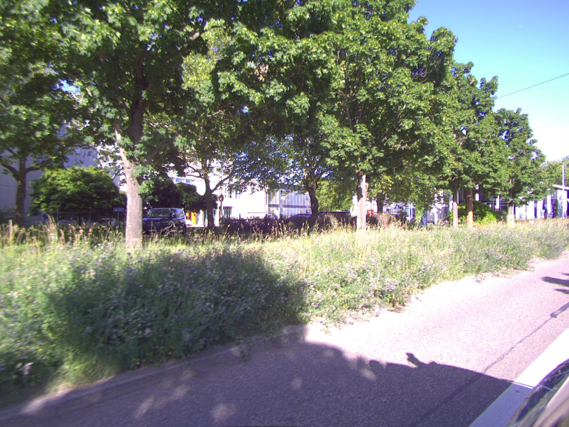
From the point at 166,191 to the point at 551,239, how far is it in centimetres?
2720

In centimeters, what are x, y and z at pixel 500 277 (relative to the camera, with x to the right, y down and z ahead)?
(492, 141, 837)

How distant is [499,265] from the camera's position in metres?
8.82

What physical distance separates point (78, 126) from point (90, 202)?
18227 mm

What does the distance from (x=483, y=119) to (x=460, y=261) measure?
66.9 ft

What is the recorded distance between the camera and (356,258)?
264 inches

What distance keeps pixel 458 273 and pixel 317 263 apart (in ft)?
9.93

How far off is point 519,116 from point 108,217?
36.2 meters

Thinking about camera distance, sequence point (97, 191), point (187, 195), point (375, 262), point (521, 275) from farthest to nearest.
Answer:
point (187, 195) → point (97, 191) → point (521, 275) → point (375, 262)

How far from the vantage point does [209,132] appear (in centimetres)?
1378

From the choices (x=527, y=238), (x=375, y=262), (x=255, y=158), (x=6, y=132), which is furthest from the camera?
(x=255, y=158)

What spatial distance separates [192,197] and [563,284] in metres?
31.8

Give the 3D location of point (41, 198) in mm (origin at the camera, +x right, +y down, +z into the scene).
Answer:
(-19500, -1130, 27269)

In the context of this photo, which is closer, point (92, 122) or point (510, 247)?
point (510, 247)

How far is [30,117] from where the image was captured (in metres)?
9.56

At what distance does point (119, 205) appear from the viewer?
3286cm

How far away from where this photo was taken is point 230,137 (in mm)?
14393

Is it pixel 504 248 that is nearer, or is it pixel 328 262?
pixel 328 262

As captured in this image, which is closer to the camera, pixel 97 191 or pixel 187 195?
pixel 97 191

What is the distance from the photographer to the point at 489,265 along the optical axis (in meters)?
8.57

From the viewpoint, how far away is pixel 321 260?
6605mm

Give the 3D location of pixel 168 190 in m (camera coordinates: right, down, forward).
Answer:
(-10.46, -1.95, 31.33)

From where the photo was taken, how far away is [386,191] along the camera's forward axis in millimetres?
40756
